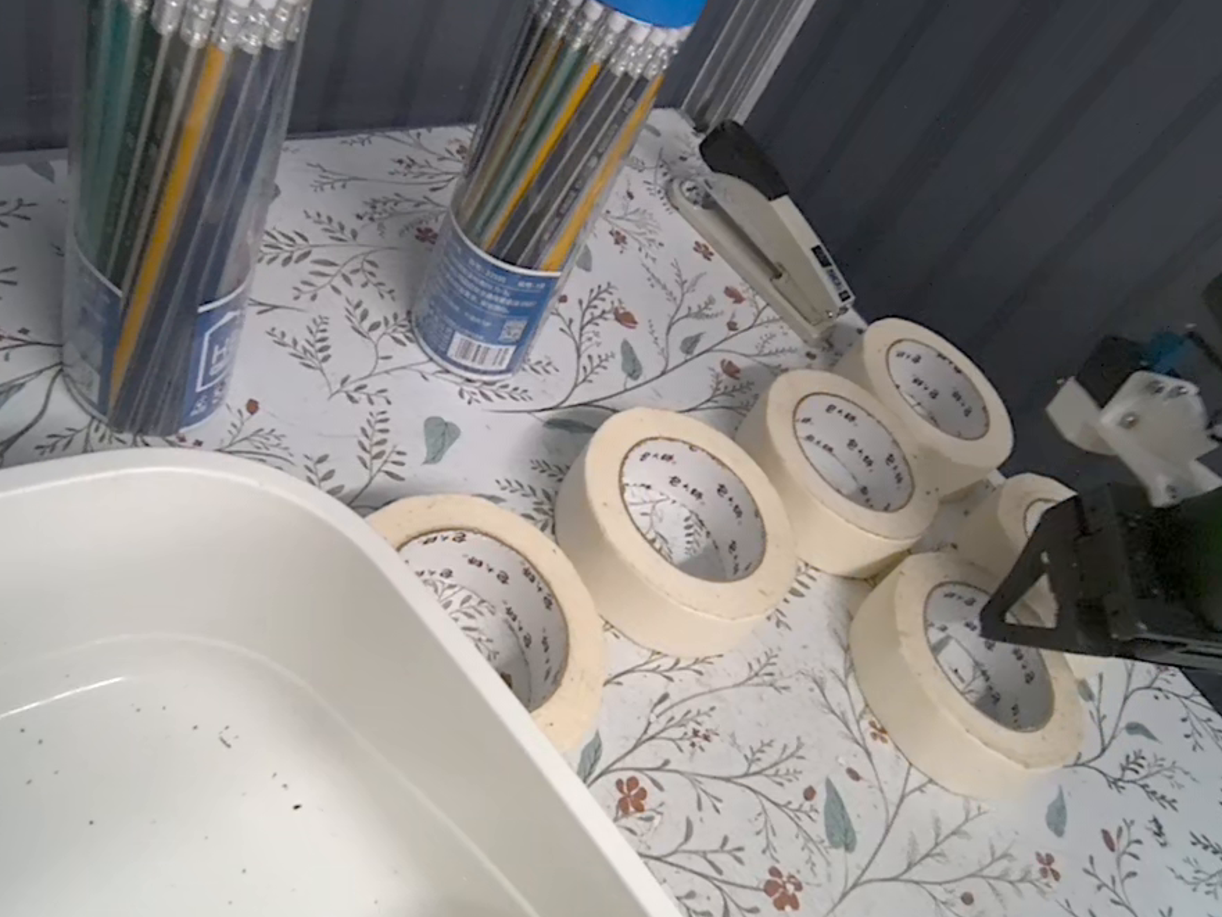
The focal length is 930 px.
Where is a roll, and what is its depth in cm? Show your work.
Position in the image: (488, 562)
Opposite edges: (430, 495), (600, 700)
Size in pixels = √((600 - 430)² + (700 - 495)²) = 266 px
Actual size ≈ 10.4 cm
Depth = focal length × actual size / size in pixels = 930 × 10.4 / 266 = 36.4 cm
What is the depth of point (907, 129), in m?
0.688
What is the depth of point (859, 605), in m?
0.499
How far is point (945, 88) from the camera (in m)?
0.661
